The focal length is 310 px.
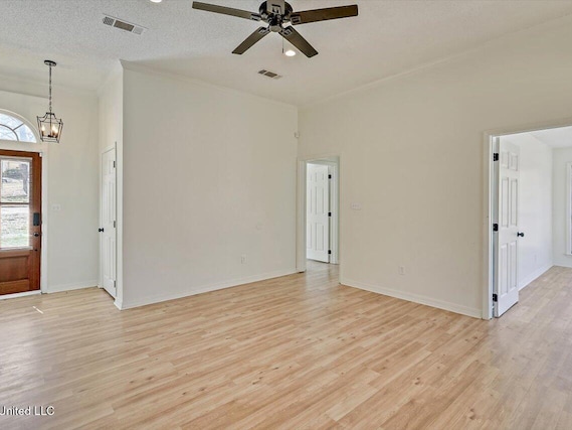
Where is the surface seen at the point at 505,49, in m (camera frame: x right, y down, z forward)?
(2.44, -1.84, 3.45)

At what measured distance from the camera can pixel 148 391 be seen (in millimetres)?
2360

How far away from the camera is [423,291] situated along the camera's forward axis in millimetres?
4255

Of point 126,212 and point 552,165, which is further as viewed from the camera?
point 552,165

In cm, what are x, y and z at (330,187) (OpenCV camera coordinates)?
(102, -62, 715)

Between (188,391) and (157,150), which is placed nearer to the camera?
(188,391)

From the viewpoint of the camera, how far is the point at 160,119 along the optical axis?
14.5ft

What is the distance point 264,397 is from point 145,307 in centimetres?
259

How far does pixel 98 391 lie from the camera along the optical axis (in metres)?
2.37

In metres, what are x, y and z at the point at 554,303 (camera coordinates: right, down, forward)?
(3.70, 1.22, 4.27)

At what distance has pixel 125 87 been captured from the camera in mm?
4115

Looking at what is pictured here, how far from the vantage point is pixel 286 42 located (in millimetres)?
3510

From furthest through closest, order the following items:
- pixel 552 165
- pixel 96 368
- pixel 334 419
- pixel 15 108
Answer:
pixel 552 165
pixel 15 108
pixel 96 368
pixel 334 419

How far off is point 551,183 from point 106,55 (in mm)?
8640

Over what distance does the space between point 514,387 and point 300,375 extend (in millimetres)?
1638

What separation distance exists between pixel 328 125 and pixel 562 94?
3178 mm

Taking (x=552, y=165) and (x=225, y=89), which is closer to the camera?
(x=225, y=89)

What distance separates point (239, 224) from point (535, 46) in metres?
4.44

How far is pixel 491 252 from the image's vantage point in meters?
3.69

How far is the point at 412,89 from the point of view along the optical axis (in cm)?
431

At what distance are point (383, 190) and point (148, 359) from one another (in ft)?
12.1

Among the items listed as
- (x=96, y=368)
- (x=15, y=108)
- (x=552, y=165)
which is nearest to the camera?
(x=96, y=368)

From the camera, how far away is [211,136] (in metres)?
4.97
